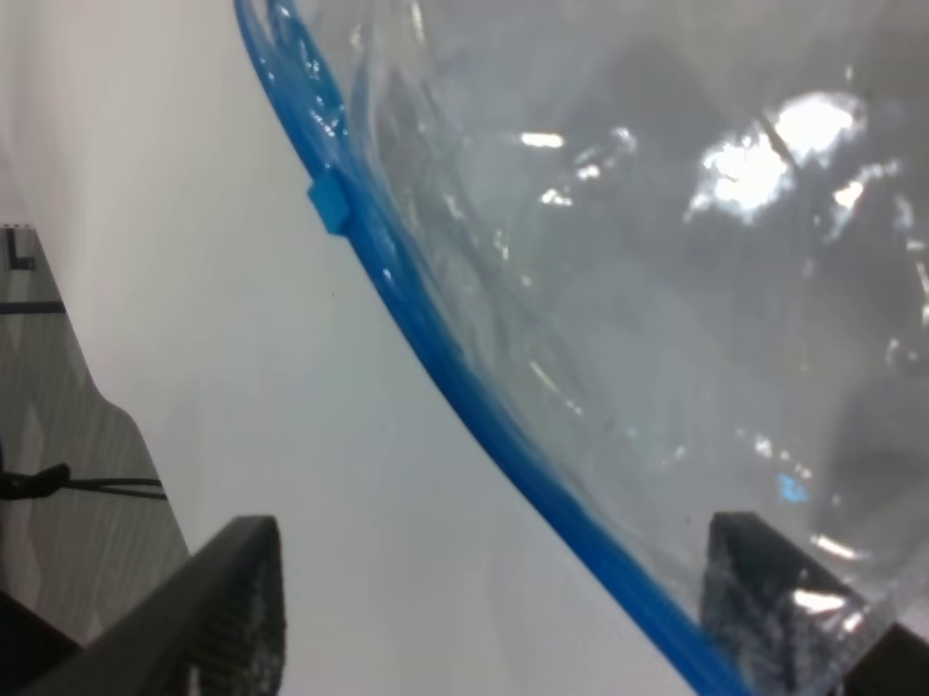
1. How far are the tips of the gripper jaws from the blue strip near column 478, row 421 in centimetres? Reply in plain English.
The distance separating the blue strip near column 478, row 421 from the fingertips is 9.5 cm.
